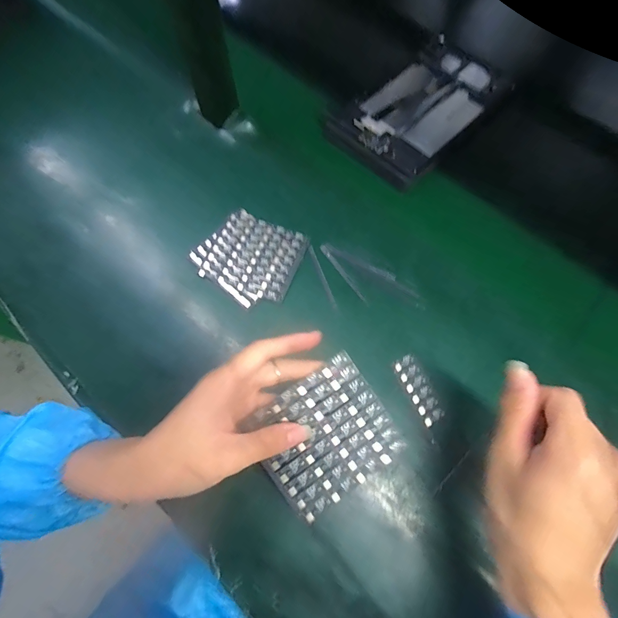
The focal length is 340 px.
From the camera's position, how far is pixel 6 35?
1.763 feet

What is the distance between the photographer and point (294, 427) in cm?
26.5

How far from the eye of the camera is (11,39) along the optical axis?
542 millimetres

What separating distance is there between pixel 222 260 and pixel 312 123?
0.224 m

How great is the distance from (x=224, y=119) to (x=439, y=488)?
51.6 cm

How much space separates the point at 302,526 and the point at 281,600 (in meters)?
0.057

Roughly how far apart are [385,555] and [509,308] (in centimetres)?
28.8

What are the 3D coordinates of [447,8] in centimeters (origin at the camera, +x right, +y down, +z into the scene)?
(32.6, -70.6, 80.4)

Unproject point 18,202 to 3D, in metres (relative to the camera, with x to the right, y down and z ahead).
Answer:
(-0.394, -0.144, 0.463)

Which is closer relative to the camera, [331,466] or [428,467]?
[331,466]

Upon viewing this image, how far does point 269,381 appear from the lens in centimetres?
28.0

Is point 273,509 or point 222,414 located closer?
point 222,414

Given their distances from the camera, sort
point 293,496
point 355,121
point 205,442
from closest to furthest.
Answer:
point 205,442, point 293,496, point 355,121

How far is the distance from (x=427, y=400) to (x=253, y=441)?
0.189 meters

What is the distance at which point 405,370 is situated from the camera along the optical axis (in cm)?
36.2

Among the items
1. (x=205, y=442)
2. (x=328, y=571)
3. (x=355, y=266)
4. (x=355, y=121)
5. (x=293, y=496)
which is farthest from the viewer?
(x=355, y=121)

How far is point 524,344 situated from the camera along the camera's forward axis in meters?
0.385

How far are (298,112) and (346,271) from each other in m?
0.229

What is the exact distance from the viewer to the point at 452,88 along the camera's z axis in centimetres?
49.3

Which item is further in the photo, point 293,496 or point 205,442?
point 293,496

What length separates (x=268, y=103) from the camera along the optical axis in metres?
0.458

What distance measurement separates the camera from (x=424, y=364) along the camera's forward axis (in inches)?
14.37

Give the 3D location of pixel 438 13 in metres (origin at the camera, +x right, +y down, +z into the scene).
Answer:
(0.304, -0.695, 0.804)
